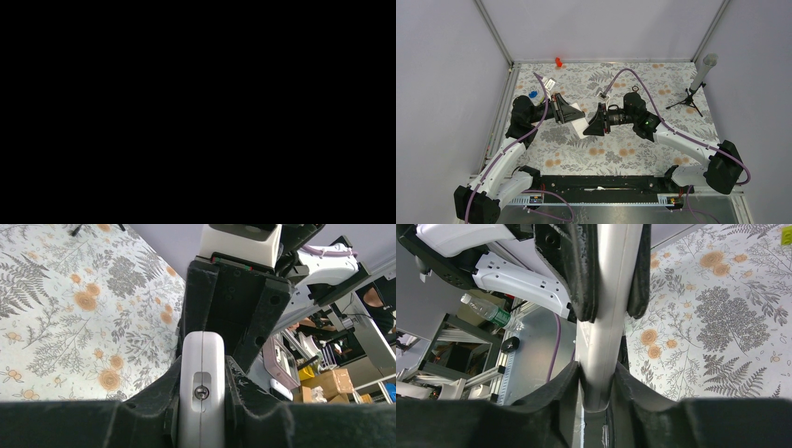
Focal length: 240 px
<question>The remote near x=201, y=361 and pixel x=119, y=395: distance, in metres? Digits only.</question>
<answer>0.407</answer>
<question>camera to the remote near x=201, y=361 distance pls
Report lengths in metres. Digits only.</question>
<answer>0.092</answer>
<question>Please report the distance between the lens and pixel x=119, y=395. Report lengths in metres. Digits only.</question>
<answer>0.458</answer>
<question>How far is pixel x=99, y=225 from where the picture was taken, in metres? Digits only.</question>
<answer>0.655</answer>
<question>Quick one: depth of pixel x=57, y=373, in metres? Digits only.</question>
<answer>0.399</answer>
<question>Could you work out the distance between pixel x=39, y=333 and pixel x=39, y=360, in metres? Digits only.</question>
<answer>0.046</answer>
